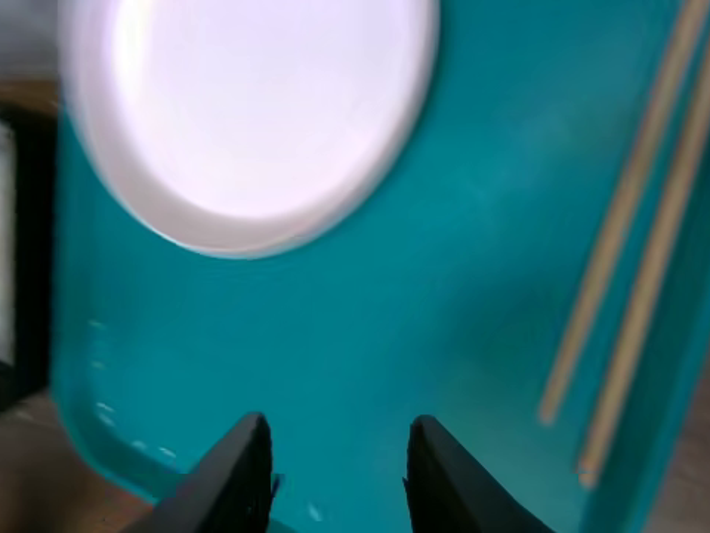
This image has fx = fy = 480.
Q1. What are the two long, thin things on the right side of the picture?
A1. Wooden sticks, like chopsticks

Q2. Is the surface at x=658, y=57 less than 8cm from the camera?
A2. No.

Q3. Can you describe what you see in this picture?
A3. A teal tray holds a white round plate or shallow dish and two thin wooden sticks, with two dark gripper fingers at the bottom edge and a dark object partly visible at the left.

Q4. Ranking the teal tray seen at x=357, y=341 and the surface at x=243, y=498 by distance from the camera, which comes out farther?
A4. teal tray seen at x=357, y=341

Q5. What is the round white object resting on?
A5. The teal tray

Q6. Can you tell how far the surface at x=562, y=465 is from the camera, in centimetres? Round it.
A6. 19

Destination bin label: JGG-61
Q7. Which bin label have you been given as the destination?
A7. JGG-61

